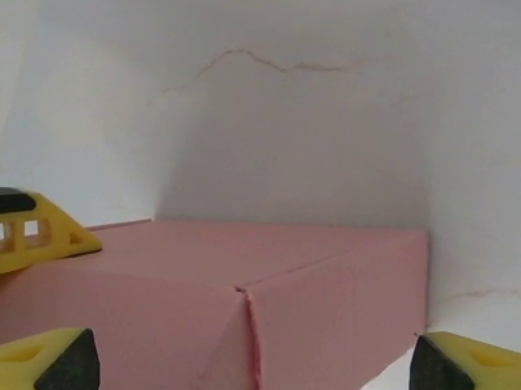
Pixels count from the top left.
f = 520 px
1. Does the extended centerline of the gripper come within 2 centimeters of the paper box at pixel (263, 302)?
Yes
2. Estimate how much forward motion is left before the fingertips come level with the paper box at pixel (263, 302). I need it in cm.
Roughly 2.4 centimeters
